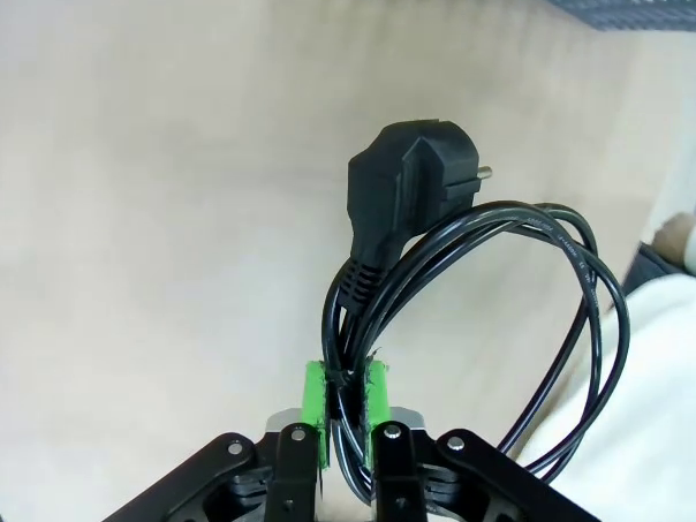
> camera to pixel (x=342, y=153) distance pls
(in cm) Leave out the unit.
23.3
> camera to pixel (x=28, y=126) distance pls
(in cm) Leave out the unit.
20.4
> camera to pixel (x=251, y=293) distance pls
(in cm) Leave out the unit.
26.0
> camera to pixel (x=642, y=312) distance pls
(in cm) Leave out the unit.
29.5
